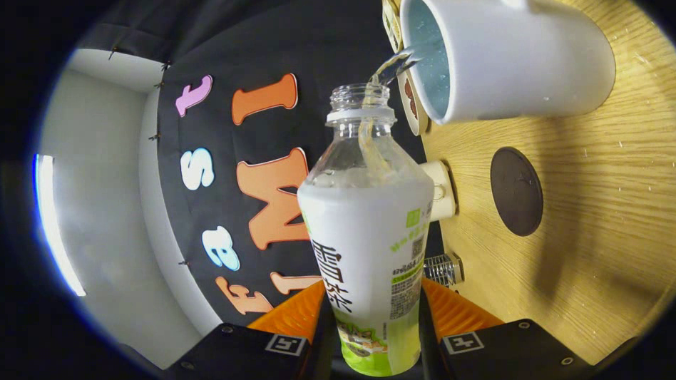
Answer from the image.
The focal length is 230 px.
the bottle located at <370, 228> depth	8cm
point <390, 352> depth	11cm
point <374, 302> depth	9cm
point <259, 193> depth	80cm
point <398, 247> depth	8cm
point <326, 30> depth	66cm
